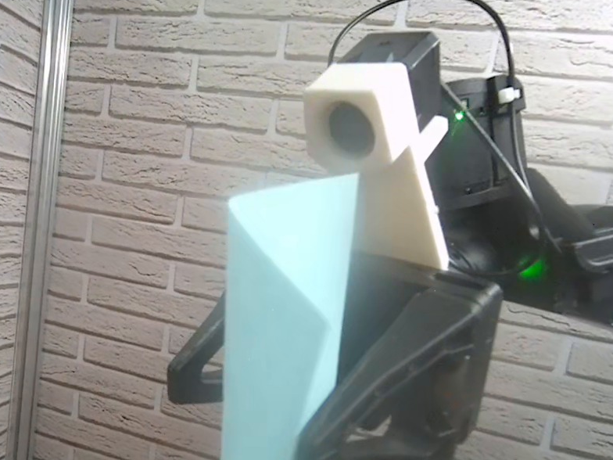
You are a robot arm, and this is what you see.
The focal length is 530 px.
Prompt: what depth is the surface at (109, 188) at
Use a full sentence.
Response: The surface at (109, 188) sits 30.9 in from the camera.

Prompt: Find the depth of the surface at (604, 185). Use a full sentence.
Response: Seen from the camera, the surface at (604, 185) lies at a depth of 27.1 in.

Prompt: Give an estimate of the distance between the surface at (178, 22) and the surface at (596, 104). Use a full sentence.
Response: The distance of the surface at (178, 22) from the surface at (596, 104) is about 21.5 in.

Prompt: the depth at the surface at (596, 104)? Use a full sentence.
Response: The range from the camera to the surface at (596, 104) is 27.2 in.

